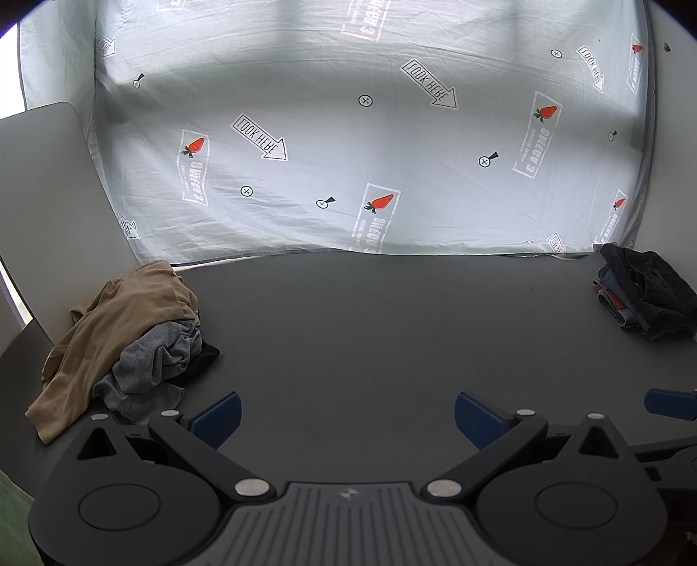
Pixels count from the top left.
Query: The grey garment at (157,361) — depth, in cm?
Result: Approx. 44.2 centimeters
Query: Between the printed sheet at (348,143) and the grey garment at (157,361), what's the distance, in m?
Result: Approx. 0.582 meters
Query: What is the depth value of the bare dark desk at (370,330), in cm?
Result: Approx. 61.0 centimeters
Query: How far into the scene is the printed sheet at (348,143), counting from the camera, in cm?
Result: Approx. 64.8 centimeters
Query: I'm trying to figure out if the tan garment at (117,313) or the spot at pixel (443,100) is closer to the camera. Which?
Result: The tan garment at (117,313)
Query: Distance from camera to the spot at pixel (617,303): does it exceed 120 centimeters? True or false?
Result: False
